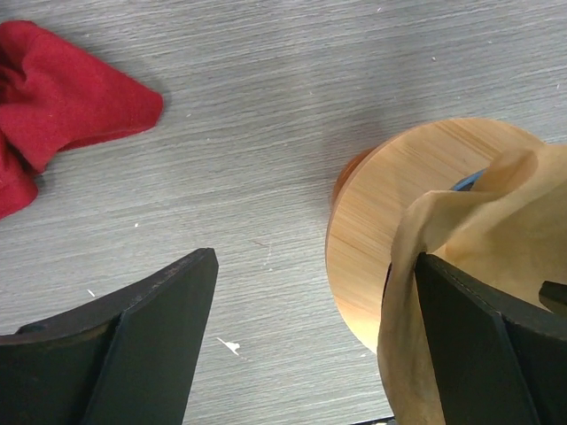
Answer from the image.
Tell me the distance from the camera to the surface at (266, 251).
31.1 centimetres.

Tell me the distance from the camera to the surface at (58, 212).
30.9 centimetres.

Tell me the distance from the camera to the surface at (530, 227).
12.4 centimetres.

Tell me the distance from the camera to the surface at (338, 64).
28.1 centimetres.

Tell me the distance from the camera to the surface at (316, 302).
32.0 centimetres.

Tell me the distance from the camera to the surface at (261, 151).
29.5 centimetres.

What is the true 3D distance from the surface at (316, 302) to the surface at (338, 64)?
19.0 centimetres.

